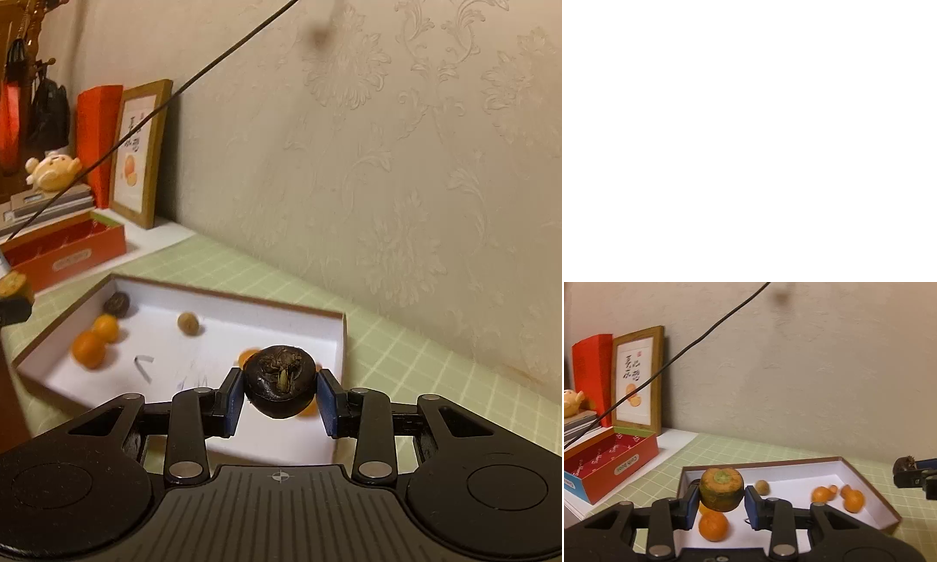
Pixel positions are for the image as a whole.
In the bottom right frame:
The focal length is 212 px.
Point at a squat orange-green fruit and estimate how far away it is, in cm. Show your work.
Pixel: (721, 489)
Opposite edges: (721, 468), (721, 512)
Apparent size = 512 - 468 = 44 px
Physical size ~ 3.2 cm
Depth = focal length * physical size / apparent size = 212 * 3.2 / 44 = 15.4 cm
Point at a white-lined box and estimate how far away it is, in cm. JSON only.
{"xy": [869, 486], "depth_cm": 30.0}
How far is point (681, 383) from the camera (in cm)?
63.5
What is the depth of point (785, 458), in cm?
48.0
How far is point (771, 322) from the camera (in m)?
0.463
